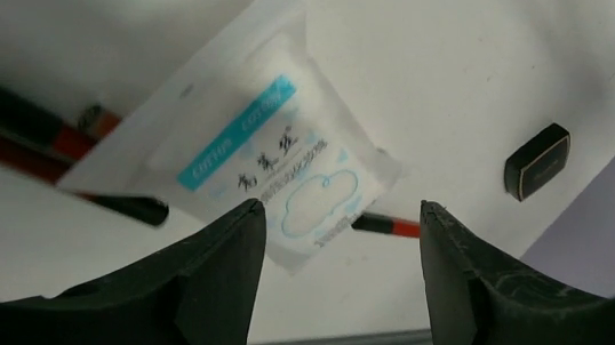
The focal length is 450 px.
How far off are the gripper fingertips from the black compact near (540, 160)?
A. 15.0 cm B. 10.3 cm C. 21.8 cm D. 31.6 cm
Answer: D.
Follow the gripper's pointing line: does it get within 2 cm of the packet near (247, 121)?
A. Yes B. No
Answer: B.
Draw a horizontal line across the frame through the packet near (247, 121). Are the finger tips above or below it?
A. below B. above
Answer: A.
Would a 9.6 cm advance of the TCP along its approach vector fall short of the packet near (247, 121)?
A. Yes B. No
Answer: B.
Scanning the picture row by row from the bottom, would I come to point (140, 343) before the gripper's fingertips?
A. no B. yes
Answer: B.
